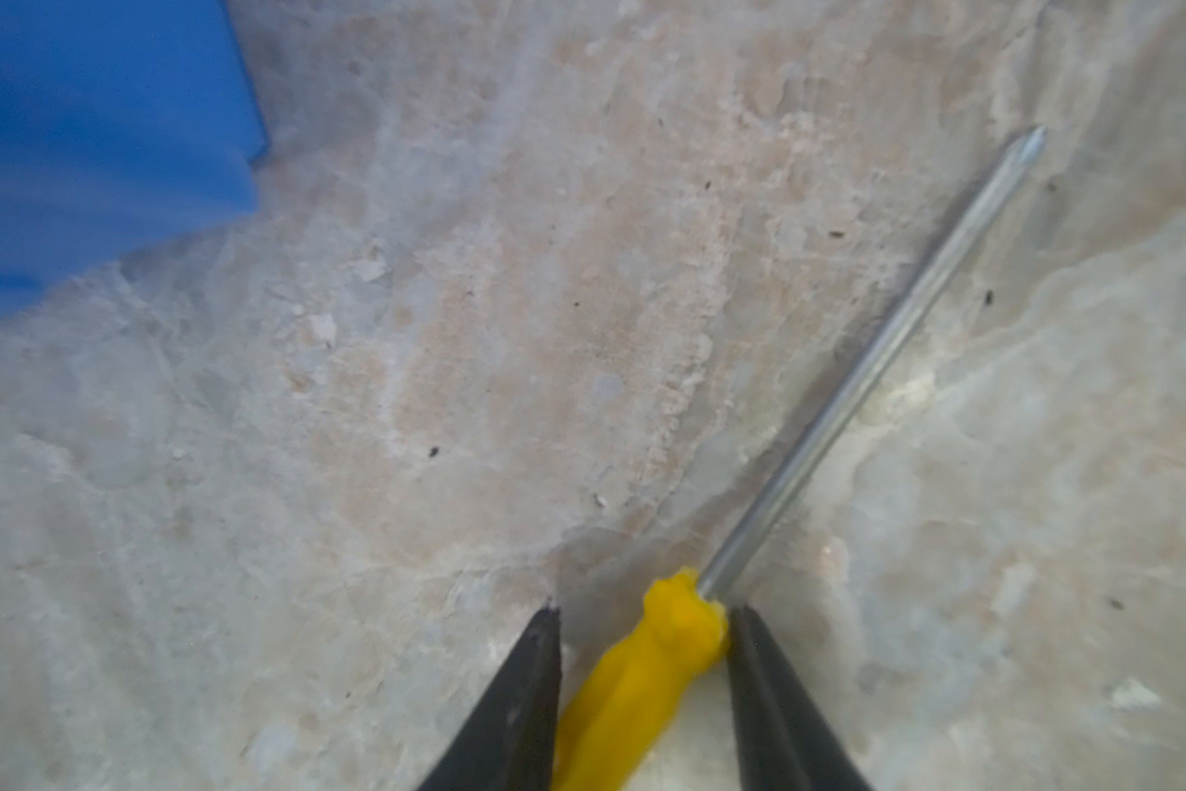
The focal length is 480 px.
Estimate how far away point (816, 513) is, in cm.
9.3
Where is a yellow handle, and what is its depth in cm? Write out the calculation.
Location: (620, 712)
Opposite edges: (598, 663), (673, 715)
Size in the image = √((673 − 598)² + (715 − 663)²) = 91 px
Real size ≈ 1.6 cm
Depth = focal length × real size / size in the image = 480 × 1.6 / 91 = 8.4 cm
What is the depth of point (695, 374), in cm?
9.2
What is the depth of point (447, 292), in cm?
9.5
